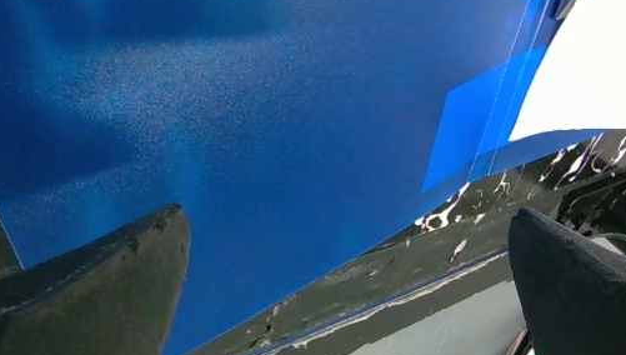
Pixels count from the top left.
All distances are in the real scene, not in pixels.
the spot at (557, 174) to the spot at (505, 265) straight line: 11.4 centimetres
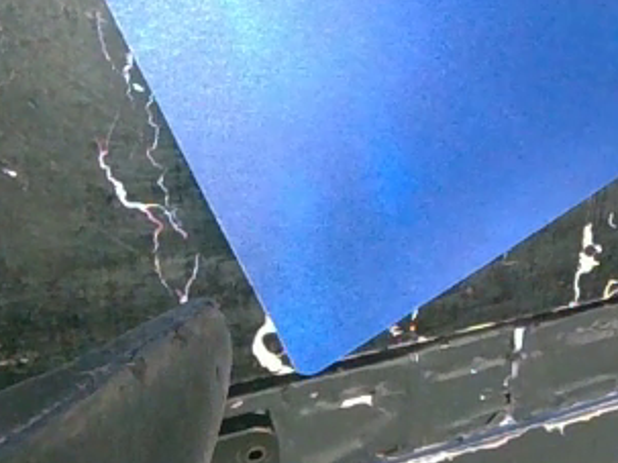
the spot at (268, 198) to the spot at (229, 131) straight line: 2.9 centimetres
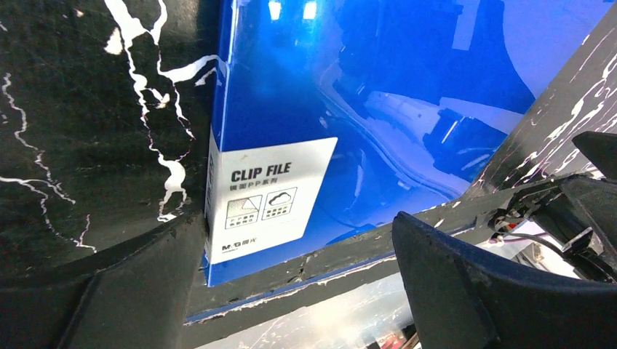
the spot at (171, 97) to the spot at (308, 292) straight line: 24.1 centimetres
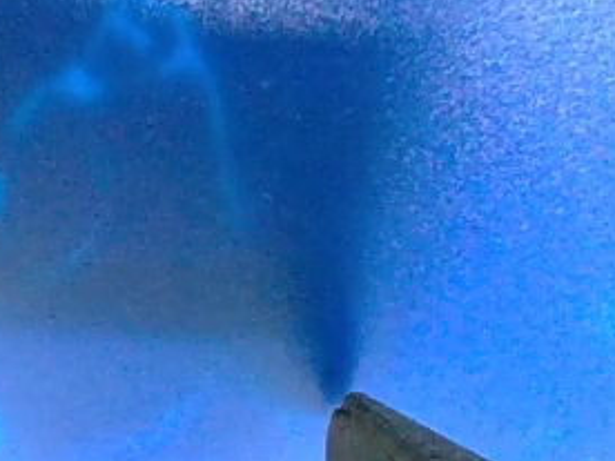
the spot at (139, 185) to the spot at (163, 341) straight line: 3.3 centimetres
